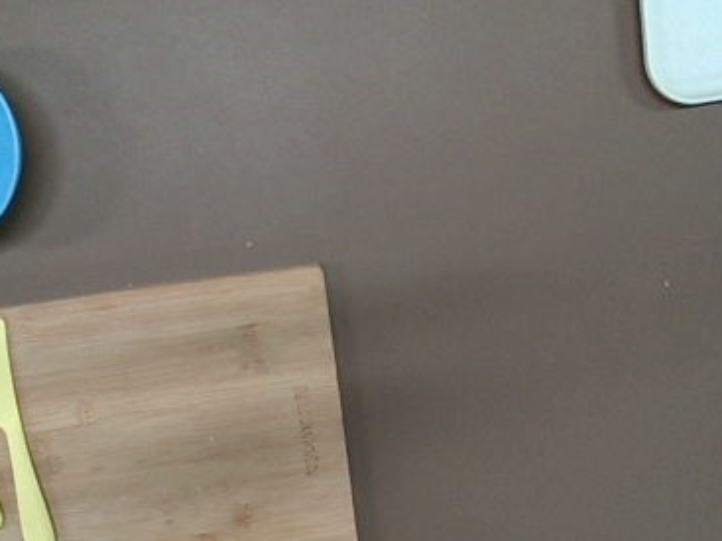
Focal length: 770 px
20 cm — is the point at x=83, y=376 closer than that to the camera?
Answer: no
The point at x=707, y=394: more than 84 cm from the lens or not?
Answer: no
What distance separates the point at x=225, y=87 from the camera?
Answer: 52.1 cm
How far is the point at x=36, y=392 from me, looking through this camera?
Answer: 51.4 cm
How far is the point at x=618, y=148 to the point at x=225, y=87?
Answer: 28.3 cm
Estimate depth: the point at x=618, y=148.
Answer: 56.5 cm
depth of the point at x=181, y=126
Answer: 52.0 cm
